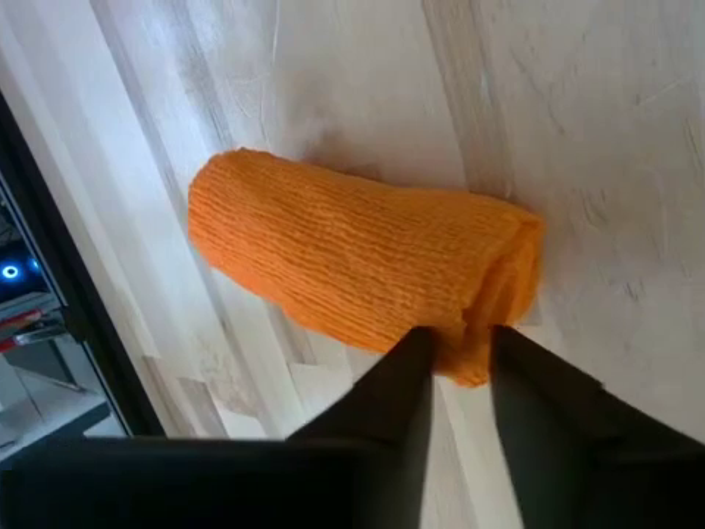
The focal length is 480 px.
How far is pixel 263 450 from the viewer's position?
37 mm

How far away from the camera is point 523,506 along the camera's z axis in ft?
0.249

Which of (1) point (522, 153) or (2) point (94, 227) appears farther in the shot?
(2) point (94, 227)

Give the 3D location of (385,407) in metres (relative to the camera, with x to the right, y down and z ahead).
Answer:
(0.005, 0.020, 0.067)

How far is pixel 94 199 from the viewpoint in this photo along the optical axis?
30.5 cm

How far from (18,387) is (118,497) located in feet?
13.075

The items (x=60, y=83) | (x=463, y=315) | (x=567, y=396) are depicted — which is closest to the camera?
(x=567, y=396)

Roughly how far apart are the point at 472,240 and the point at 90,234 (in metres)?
0.295

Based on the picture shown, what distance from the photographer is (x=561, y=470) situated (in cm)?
6.0

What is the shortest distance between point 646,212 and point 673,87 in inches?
1.20

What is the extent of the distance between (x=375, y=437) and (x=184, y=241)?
224 mm

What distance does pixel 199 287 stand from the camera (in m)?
0.270

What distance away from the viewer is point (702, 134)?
102 mm

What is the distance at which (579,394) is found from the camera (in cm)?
6.7

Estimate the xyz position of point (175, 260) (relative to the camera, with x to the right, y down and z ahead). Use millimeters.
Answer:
(-97, -2, 274)

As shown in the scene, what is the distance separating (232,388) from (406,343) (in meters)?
0.222

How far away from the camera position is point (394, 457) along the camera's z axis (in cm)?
5.5

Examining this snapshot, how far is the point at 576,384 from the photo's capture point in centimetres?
7.1

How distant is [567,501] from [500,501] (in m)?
0.156

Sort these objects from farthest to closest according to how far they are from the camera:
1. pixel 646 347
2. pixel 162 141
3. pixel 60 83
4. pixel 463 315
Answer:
pixel 60 83 > pixel 162 141 > pixel 646 347 > pixel 463 315

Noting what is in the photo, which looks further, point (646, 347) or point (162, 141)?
point (162, 141)

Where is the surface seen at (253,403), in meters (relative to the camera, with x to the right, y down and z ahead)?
(-0.057, 0.081, 0.283)

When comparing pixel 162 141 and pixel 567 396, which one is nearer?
pixel 567 396
